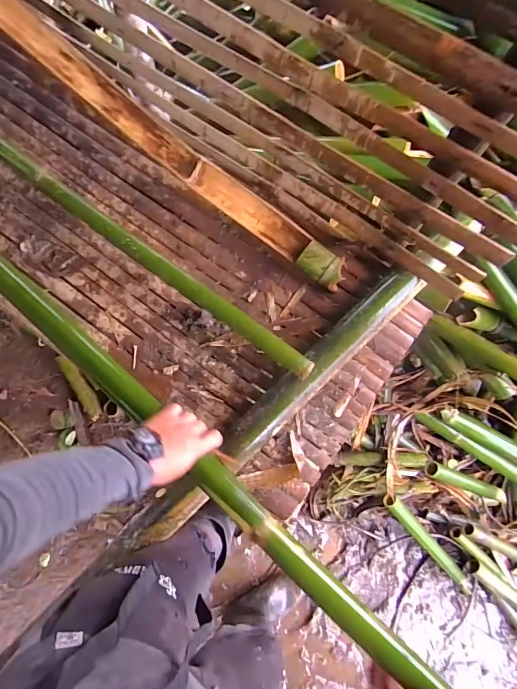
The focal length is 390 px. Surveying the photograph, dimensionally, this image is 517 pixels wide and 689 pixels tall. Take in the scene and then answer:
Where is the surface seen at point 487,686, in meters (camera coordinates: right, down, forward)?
(0.695, 1.038, 1.173)

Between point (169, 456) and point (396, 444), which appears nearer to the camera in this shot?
point (169, 456)

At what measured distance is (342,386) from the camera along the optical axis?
28.47 inches

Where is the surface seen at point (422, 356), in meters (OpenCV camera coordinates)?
(0.401, 0.029, 0.945)

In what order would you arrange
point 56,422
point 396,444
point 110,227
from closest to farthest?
point 110,227 → point 396,444 → point 56,422

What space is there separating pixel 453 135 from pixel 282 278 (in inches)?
13.88

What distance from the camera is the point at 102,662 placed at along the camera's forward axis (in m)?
0.388

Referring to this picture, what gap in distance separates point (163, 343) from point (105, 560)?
14.91 inches

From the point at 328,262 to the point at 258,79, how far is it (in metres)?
0.292

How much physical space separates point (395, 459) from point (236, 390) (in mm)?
574

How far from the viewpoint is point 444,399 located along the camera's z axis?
1.069 metres

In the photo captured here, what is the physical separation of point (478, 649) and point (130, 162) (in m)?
1.657

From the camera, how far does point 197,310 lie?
0.725 meters

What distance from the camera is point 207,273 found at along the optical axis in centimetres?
74.2

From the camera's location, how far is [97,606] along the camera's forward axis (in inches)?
18.17

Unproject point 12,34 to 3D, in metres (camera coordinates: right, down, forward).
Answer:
(-0.422, -0.532, 0.664)

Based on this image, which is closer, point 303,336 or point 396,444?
point 303,336

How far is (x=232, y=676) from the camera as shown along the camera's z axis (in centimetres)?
55.4

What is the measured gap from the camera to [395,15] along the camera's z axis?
38.5 cm

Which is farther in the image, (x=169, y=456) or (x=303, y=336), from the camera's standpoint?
(x=303, y=336)

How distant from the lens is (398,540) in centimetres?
120.5

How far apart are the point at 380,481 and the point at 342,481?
0.350 feet

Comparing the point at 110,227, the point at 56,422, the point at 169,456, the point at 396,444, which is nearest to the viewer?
the point at 169,456
